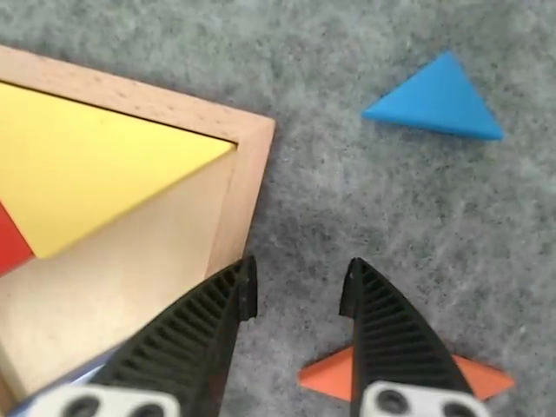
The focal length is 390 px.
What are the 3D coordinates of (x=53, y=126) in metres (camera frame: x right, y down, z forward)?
(-0.068, -0.024, 0.123)

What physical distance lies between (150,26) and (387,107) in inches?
3.26

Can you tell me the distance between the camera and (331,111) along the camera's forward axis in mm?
137

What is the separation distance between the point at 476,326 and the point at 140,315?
119mm

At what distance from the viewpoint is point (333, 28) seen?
136 mm

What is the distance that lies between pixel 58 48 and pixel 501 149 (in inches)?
6.15

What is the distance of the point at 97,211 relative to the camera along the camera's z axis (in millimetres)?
125

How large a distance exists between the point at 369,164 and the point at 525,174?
5.7 centimetres

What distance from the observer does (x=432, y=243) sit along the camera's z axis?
0.141m

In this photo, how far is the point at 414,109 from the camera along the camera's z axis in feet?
0.426

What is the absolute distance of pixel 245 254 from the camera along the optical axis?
0.138m

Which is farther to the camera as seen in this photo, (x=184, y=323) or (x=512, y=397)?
(x=512, y=397)

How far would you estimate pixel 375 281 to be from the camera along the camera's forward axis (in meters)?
0.111

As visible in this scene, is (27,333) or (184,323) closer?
(184,323)

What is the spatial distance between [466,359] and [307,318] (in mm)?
60

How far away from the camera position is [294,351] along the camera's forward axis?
0.141 m

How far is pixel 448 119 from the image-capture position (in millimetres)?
131

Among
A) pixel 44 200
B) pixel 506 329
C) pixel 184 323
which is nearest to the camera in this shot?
pixel 184 323

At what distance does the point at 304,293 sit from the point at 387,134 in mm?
63

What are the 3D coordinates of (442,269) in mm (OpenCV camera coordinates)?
(61, 24, 142)

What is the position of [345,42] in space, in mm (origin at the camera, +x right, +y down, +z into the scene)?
(25, -56, 137)

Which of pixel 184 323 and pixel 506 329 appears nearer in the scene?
pixel 184 323

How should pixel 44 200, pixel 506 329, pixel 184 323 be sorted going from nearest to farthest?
pixel 184 323 → pixel 44 200 → pixel 506 329
